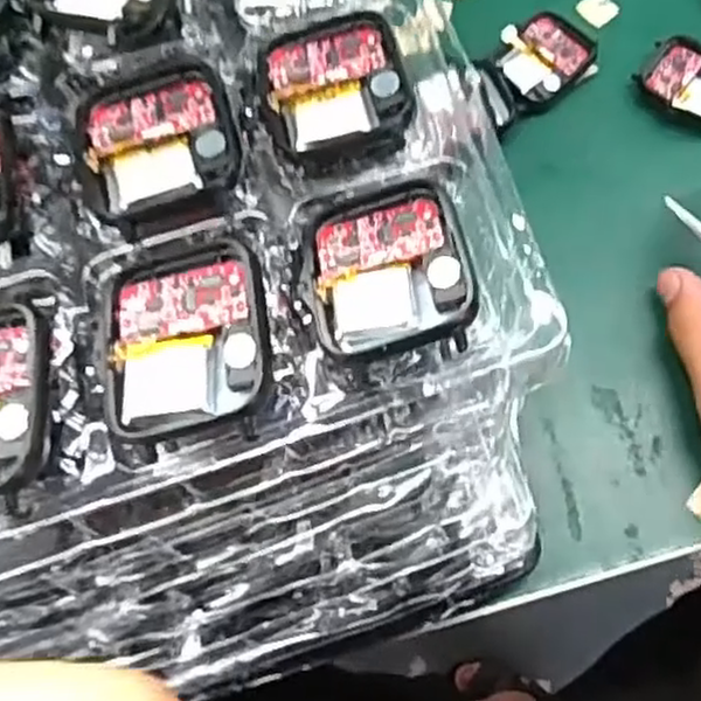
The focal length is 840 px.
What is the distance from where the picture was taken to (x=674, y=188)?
0.33 metres

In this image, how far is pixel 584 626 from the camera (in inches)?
37.63

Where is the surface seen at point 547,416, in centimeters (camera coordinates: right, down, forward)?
(7.7, 2.4, 31.6)

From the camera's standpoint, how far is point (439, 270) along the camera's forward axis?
0.19m

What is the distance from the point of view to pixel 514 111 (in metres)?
0.35

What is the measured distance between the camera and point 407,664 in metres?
0.97

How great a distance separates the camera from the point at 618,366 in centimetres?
31.6

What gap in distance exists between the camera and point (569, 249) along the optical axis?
1.090 ft

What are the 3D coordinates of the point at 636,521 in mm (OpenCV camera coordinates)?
(105, 61, 297)

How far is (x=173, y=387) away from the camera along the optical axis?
0.20 m

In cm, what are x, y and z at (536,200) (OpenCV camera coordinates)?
(8.0, -6.4, 34.1)

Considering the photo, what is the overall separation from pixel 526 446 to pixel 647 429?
0.153 ft

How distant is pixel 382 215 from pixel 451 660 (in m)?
0.88

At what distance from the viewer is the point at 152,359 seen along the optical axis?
0.654 feet
